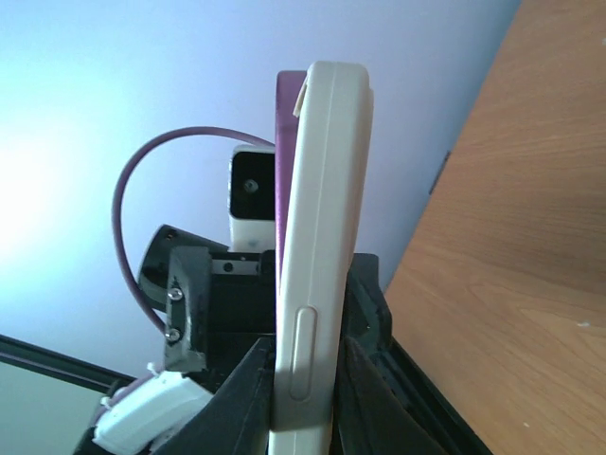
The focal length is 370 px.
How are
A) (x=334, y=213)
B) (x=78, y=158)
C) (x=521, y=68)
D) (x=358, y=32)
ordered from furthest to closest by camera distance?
(x=358, y=32) > (x=78, y=158) > (x=521, y=68) > (x=334, y=213)

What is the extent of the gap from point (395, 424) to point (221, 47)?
0.66 metres

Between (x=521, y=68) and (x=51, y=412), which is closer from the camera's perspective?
(x=521, y=68)

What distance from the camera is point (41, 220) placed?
1.995 feet

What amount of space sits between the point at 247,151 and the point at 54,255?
57.0 centimetres

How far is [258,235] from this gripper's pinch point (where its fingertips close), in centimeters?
13.6

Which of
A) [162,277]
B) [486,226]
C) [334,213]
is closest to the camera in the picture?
[334,213]

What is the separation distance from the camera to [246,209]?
220mm

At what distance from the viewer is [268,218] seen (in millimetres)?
221

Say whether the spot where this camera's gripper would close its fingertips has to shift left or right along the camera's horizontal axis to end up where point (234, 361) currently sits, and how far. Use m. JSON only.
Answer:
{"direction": "left", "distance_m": 0.040}

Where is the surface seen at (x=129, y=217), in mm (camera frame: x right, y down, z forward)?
(-297, -14, 631)

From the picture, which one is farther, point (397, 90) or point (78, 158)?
point (397, 90)

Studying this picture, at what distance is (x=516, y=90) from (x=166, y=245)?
499mm

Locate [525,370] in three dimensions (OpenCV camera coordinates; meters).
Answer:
(0.194, 0.126, 0.319)

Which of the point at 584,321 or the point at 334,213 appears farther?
the point at 584,321

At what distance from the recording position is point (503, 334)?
35.9cm

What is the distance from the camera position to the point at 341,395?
0.229 ft

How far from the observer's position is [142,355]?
2.203 ft

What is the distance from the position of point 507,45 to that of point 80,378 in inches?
36.23

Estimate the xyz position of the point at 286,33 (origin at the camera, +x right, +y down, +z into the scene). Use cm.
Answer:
(-2.8, -32.8, 62.9)

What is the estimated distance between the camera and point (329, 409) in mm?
74

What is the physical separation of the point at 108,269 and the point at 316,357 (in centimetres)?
66.0

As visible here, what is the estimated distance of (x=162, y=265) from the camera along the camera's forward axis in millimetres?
280

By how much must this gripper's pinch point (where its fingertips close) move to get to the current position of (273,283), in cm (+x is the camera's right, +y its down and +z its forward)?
(-1.9, 0.2, 12.4)

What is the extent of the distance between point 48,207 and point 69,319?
198 mm

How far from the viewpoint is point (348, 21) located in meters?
0.64

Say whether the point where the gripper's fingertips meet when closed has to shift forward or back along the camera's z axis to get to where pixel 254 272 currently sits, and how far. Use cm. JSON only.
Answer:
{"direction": "forward", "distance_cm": 12.7}
